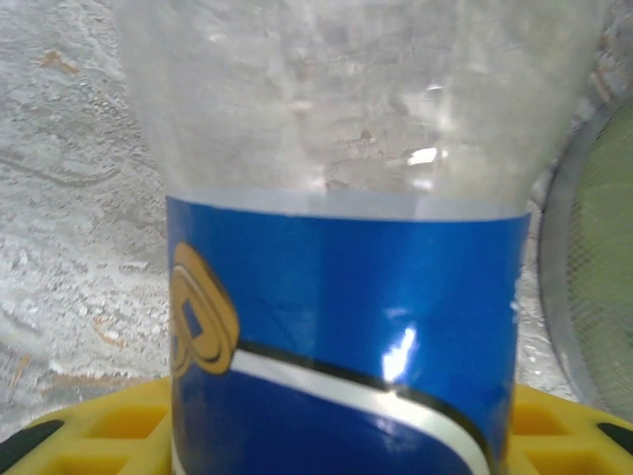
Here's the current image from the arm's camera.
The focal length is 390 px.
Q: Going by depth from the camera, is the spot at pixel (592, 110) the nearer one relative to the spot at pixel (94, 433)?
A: No
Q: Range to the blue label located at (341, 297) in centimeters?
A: 4.6 cm
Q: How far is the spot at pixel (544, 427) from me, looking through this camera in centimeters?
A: 6.7 cm
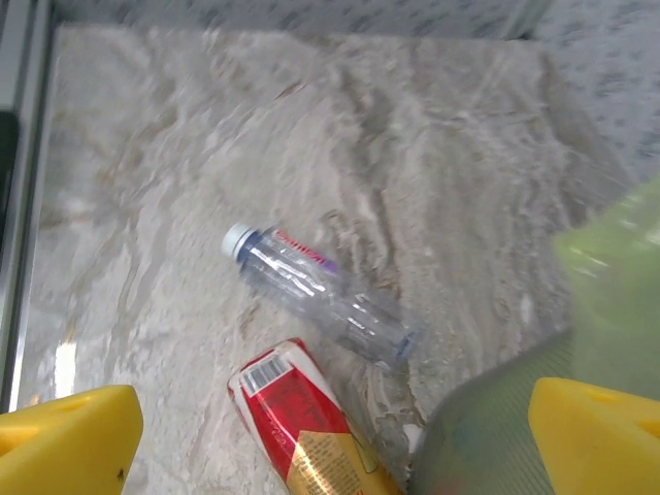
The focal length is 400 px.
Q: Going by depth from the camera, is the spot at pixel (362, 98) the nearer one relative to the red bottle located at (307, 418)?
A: No
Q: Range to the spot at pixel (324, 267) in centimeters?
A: 33.6 cm
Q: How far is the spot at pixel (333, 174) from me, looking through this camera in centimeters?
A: 44.7 cm
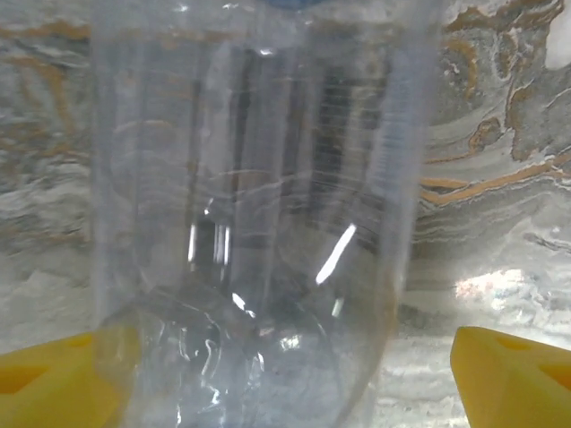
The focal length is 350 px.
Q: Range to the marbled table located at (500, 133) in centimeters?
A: 9.1 cm
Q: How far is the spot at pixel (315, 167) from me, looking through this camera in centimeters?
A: 9.2 cm
